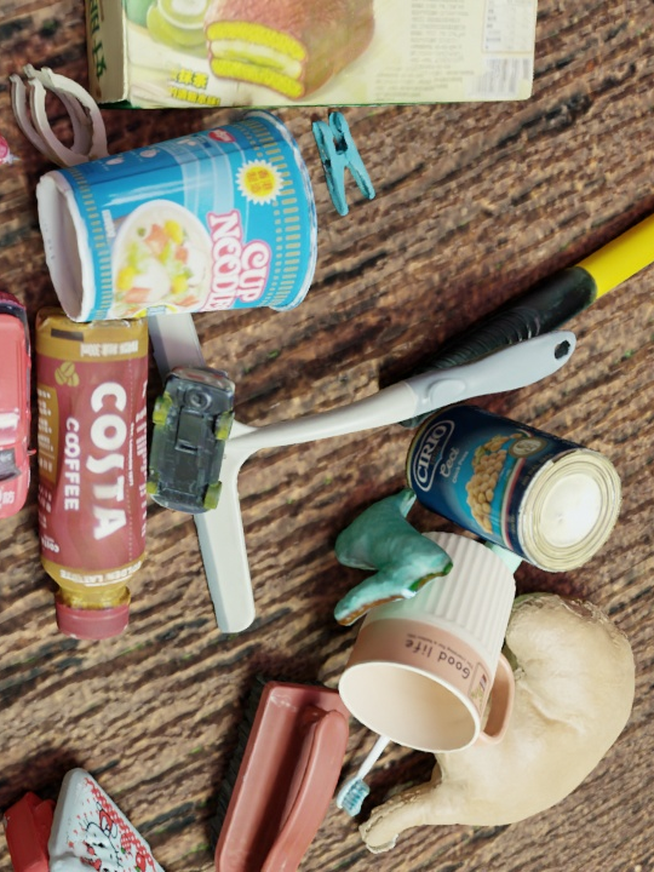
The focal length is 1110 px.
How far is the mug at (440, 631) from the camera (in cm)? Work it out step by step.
Edges: (466, 537), (398, 743)
Physical size ≈ 13.2 cm
Apparent size = sqrt((466 - 398)^2 + (743 - 537)^2) = 217 px
Depth = focal length * physical size / apparent size = 1110 * 13.2 / 217 = 67.5 cm
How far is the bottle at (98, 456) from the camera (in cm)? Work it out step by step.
Edges: (92, 321), (92, 639)
Physical size ≈ 16.7 cm
Apparent size = 639 - 321 = 318 px
Depth = focal length * physical size / apparent size = 1110 * 16.7 / 318 = 58.3 cm
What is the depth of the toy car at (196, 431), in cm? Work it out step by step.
Edges: (202, 366), (175, 510)
Physical size ≈ 7.9 cm
Apparent size = sqrt((202 - 175)^2 + (510 - 366)^2) = 147 px
Depth = focal length * physical size / apparent size = 1110 * 7.9 / 147 = 59.7 cm
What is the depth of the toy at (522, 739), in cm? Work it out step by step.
Edges: (556, 594), (377, 852)
Physical size ≈ 21.4 cm
Apparent size = sqrt((556 - 377)^2 + (852 - 594)^2) = 314 px
Depth = focal length * physical size / apparent size = 1110 * 21.4 / 314 = 75.6 cm
